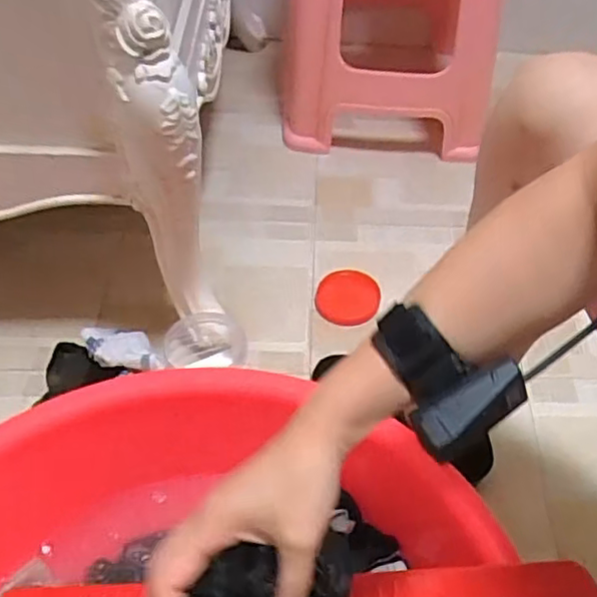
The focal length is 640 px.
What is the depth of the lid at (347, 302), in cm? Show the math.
Edge pixels: (313, 298), (381, 298)
Actual span: about 10.1 cm
Span in pixels = 381 - 313 = 68 px
Depth = focal length * actual span / span in pixels = 640 * 10.1 / 68 = 95.1 cm
